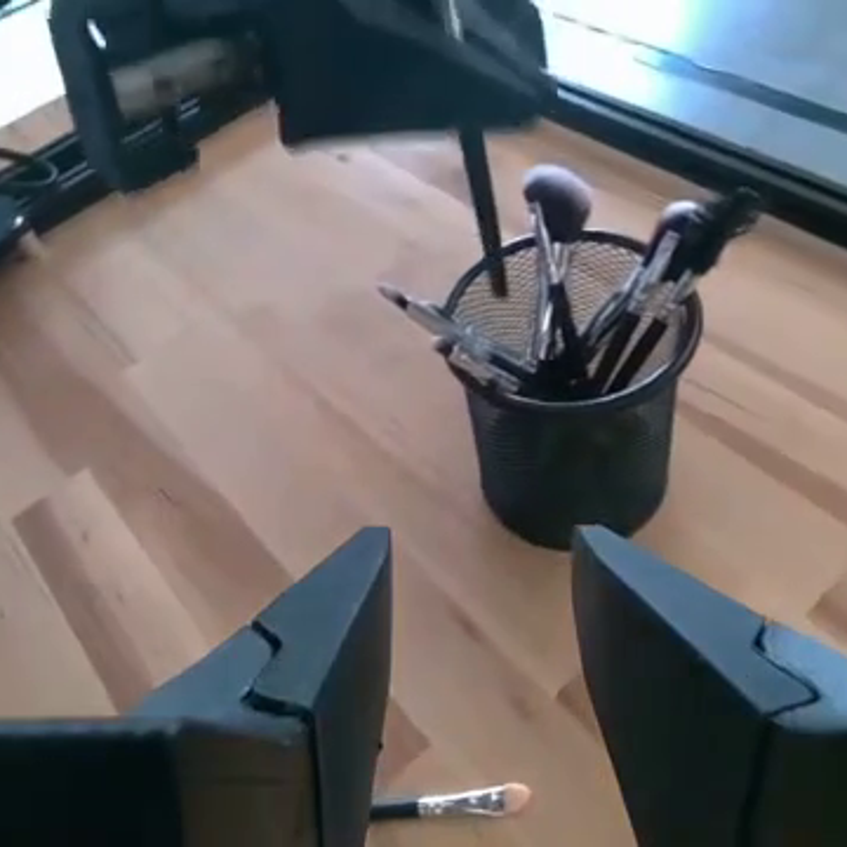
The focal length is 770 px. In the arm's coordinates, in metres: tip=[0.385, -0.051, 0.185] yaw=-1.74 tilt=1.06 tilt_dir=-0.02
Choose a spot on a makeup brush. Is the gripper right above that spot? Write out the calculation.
Makeup brush: at (497, 801)
Going straight down, the gripper lands at: (593, 838)
Gap right in the picture: about -0.032 m
Gap up in the picture: about 0.013 m
Picture right, in the arm's axes = (cos(yaw), sin(yaw)) = (cos(-1.74), sin(-1.74)) = (-0.168, -0.986)
Picture up, in the arm's axes = (-sin(yaw), cos(yaw)) = (0.986, -0.168)
Move = gap right * picture right + gap up * picture up = -0.032 * (-0.168, -0.986) + 0.013 * (0.986, -0.168) = (0.018, 0.029) m
New position = tip + move = (0.385, -0.051) + (0.018, 0.029) = (0.403, -0.022) m
Length of the move = sqrt(0.018^2 + 0.029^2) = 0.034 m
Lined up (within 0.02 m)? 0.034 >= 0.02, so no
